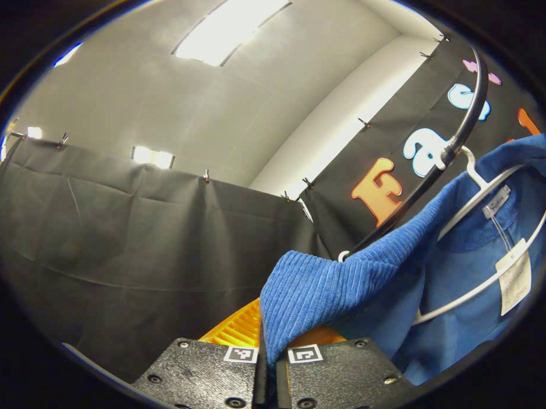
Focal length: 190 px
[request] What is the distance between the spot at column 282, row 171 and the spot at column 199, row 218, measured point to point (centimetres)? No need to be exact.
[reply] Estimated: 133 cm.
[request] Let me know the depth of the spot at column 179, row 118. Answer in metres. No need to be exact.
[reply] 1.39 m from the camera.
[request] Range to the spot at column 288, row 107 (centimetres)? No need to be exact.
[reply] Somewhere near 167 cm.
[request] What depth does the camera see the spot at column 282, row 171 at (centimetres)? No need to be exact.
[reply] Maybe 189 cm.
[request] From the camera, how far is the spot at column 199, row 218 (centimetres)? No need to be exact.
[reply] Around 69 cm.
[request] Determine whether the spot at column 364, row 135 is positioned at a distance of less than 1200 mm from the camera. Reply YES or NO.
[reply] YES
